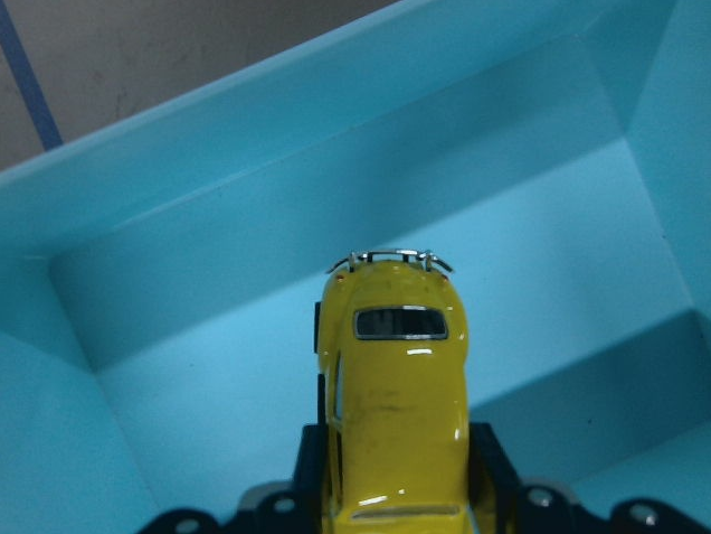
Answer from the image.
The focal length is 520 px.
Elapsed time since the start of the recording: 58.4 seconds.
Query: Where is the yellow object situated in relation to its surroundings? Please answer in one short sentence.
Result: The yellow toy car is between the black gripper fingers, over the light blue bin.
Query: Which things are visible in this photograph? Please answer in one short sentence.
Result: A yellow toy car, a light blue bin, black gripper fingers and a greyish-brown surface with a dark blue stripe are visible.
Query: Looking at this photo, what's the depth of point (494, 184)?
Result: Somewhere near 10.8 inches.
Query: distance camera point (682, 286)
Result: 11.2 inches, roughly.
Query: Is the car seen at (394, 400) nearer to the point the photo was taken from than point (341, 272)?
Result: yes
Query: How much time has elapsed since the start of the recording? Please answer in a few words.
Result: 58.4 seconds
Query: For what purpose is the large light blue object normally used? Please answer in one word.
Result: Storage
